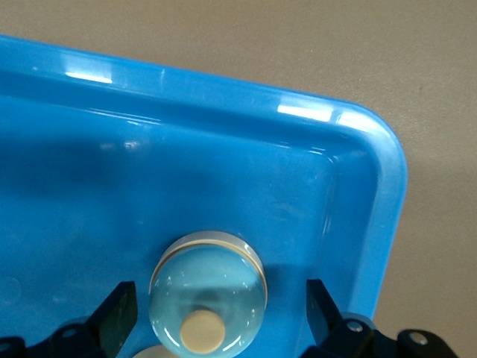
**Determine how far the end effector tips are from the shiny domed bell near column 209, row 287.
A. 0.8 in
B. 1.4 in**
B.

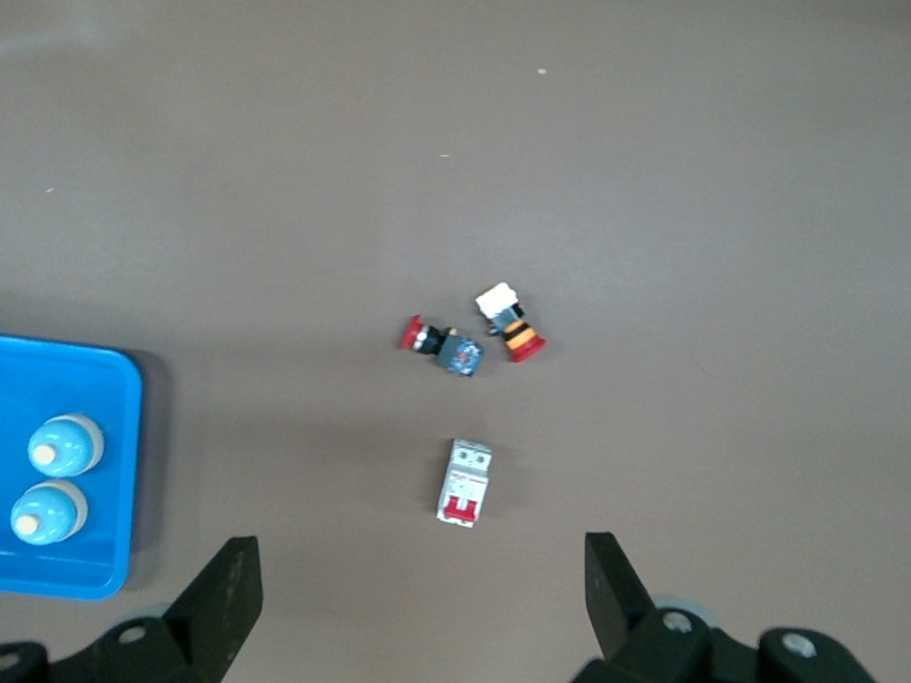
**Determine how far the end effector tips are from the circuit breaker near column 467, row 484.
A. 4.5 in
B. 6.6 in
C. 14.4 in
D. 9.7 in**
C.

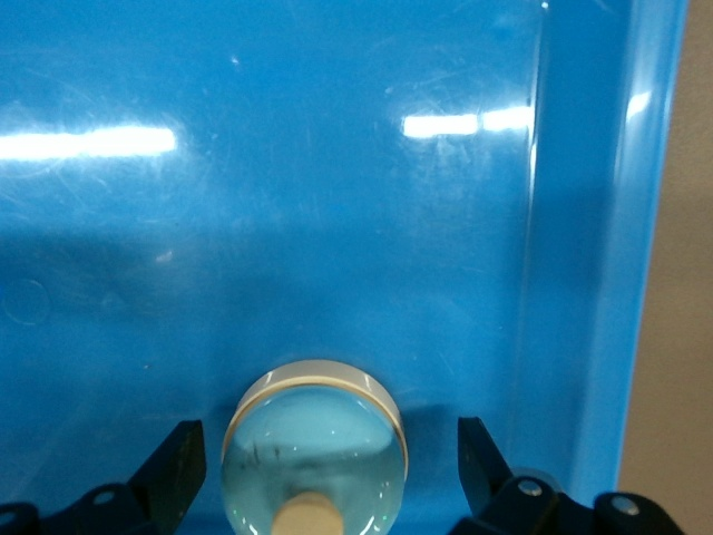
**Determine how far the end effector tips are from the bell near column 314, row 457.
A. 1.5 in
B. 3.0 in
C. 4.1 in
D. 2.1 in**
A.

